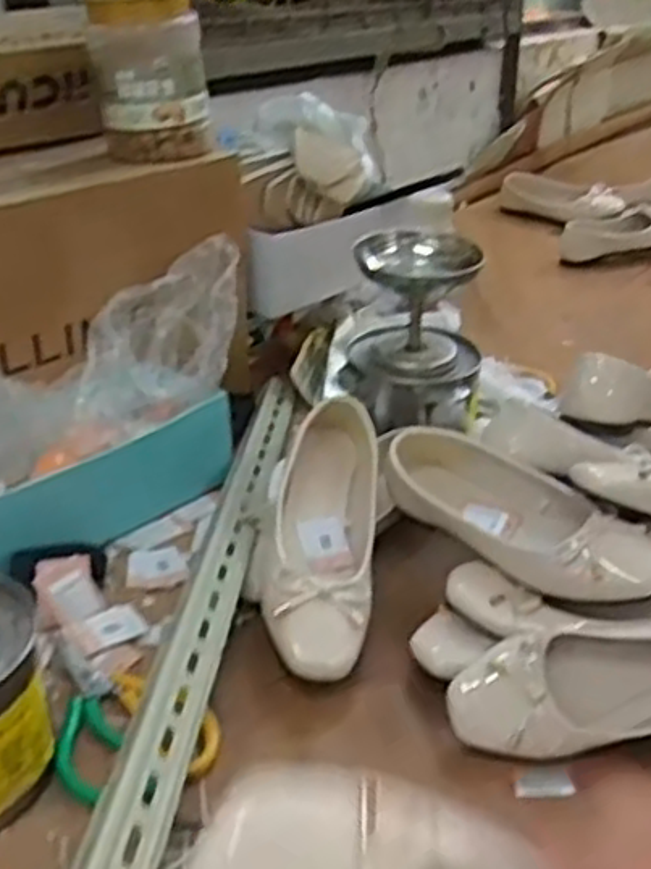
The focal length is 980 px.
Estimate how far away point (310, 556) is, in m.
0.756
